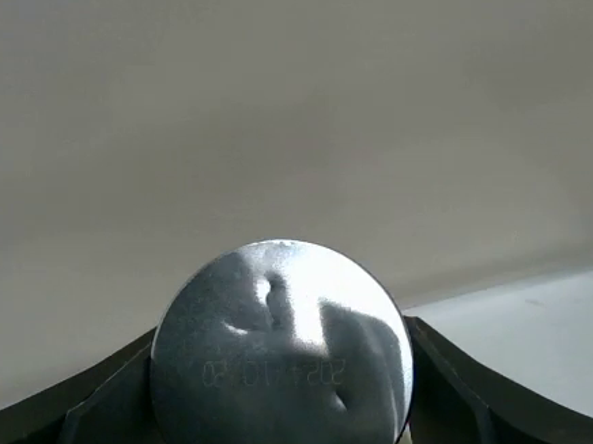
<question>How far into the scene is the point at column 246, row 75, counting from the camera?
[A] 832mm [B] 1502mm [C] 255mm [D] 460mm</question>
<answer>D</answer>
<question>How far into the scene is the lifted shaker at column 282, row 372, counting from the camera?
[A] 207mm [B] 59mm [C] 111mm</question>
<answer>C</answer>
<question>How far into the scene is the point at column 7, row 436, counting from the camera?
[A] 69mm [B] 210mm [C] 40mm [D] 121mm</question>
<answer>A</answer>
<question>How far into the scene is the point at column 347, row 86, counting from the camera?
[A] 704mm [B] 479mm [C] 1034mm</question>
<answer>B</answer>
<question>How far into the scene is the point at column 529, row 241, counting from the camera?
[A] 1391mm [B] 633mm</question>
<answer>B</answer>
